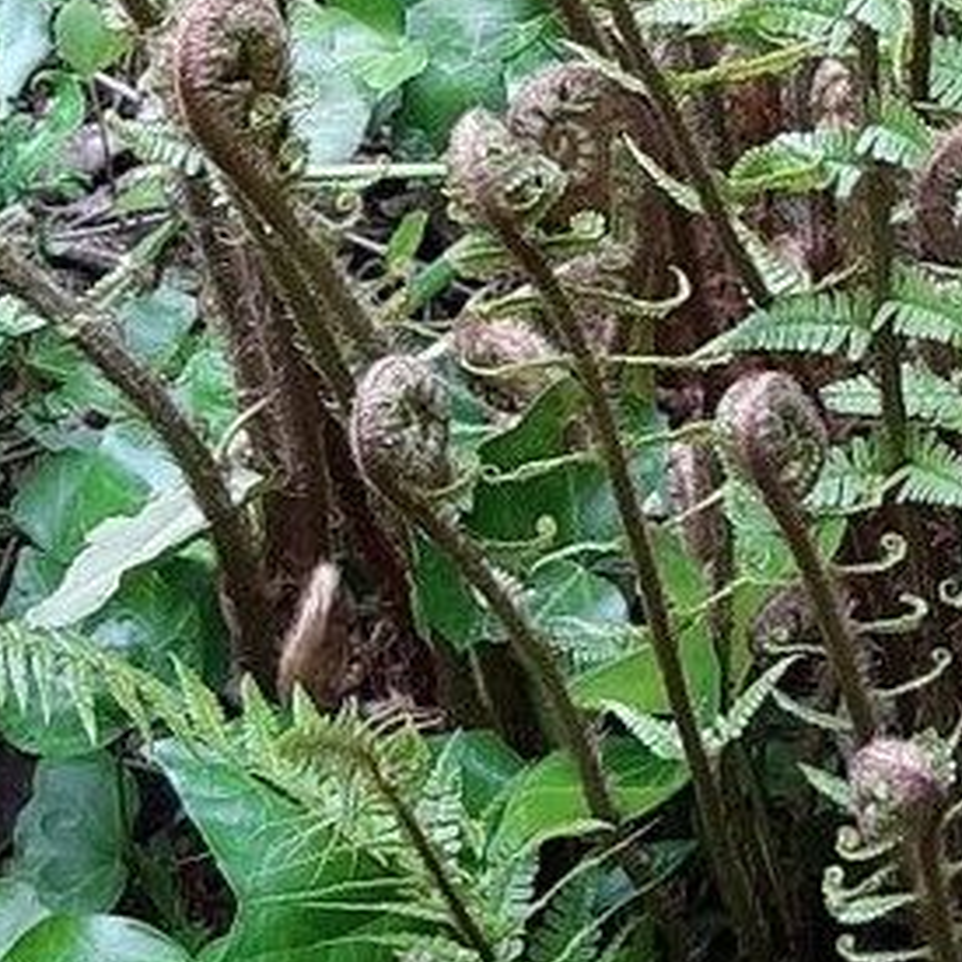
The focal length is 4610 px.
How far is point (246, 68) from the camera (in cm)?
104.9
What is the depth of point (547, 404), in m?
1.266
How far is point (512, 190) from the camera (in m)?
1.055
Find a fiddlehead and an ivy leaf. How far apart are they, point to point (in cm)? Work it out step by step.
Fiddlehead: pixel (512, 215), depth: about 105.5 cm
Ivy leaf: pixel (120, 557), depth: about 124.6 cm
Gap in the image plane: about 15.4 cm
Depth gap = 124.6 - 105.5 = 19.1 cm
Distance = sqrt(gap in the image plane^2 + depth gap^2) = sqrt(15.4^2 + 19.1^2) = 24.5 cm
